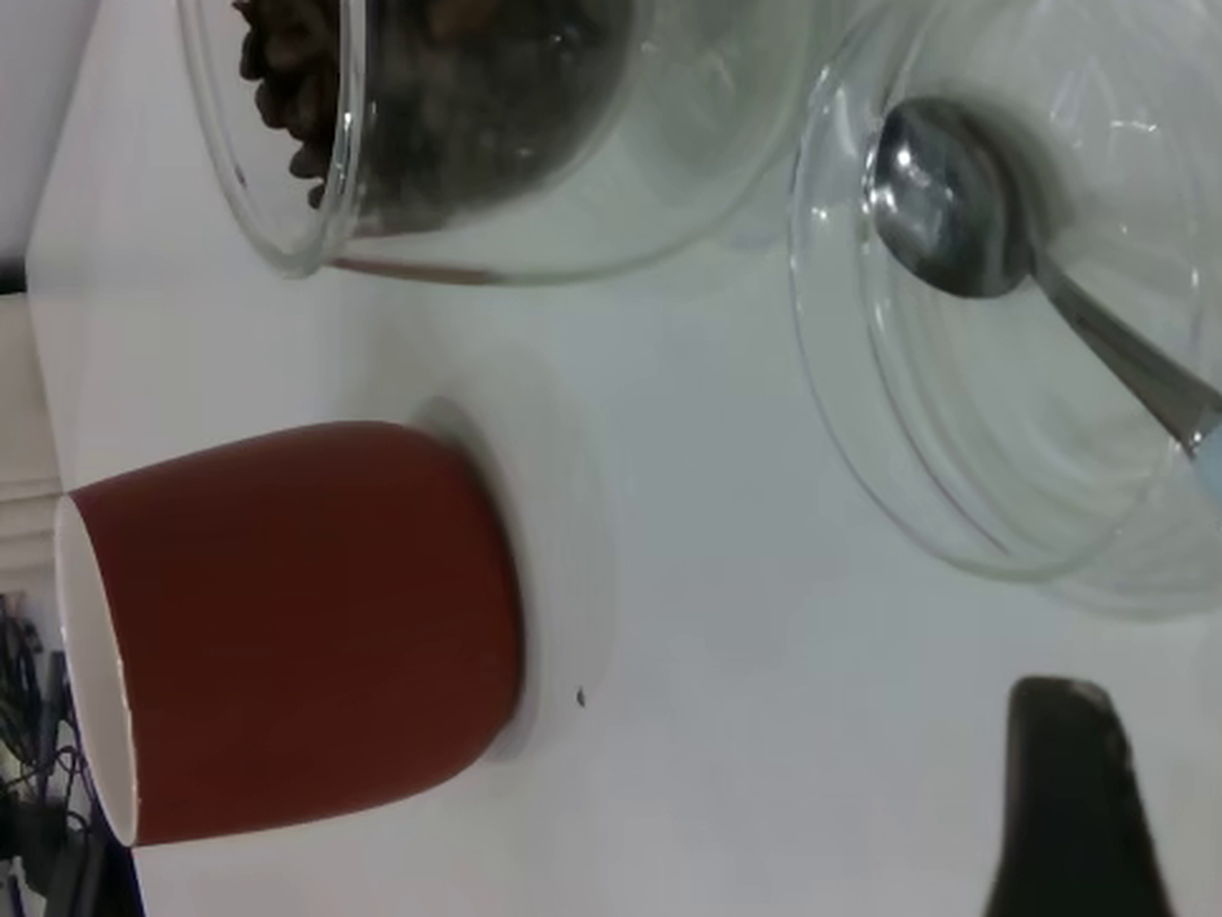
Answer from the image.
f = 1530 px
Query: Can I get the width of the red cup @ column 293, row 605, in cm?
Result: 11.3 cm.
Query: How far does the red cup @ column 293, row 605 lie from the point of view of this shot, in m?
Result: 0.330 m.
